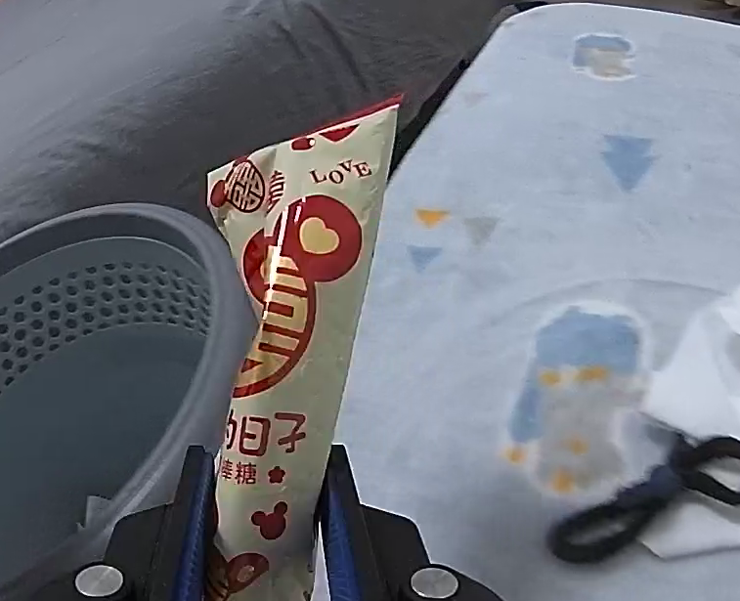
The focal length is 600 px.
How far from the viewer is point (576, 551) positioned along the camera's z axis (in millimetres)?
169

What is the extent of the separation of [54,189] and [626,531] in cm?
46.4

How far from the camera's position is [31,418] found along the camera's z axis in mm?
388

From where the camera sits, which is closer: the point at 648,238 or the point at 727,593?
the point at 727,593

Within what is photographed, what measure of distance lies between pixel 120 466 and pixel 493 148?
372mm

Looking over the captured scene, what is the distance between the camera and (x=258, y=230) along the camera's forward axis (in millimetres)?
114

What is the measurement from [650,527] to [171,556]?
0.504 ft

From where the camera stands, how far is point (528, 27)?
1.524 ft

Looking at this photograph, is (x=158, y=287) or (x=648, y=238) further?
(x=158, y=287)

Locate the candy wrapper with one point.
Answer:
[290, 349]

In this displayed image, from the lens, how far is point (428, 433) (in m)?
0.22

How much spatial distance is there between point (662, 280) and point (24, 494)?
44.6 cm

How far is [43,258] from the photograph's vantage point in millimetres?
352

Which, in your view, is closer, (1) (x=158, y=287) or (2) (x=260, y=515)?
(2) (x=260, y=515)

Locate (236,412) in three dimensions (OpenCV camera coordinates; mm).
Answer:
(-23, 19, 100)

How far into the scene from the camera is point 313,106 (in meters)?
0.67

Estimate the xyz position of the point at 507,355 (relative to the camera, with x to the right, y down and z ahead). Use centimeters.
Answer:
(5.5, 2.1, 23.6)

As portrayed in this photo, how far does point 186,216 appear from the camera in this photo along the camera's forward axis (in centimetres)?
30.9
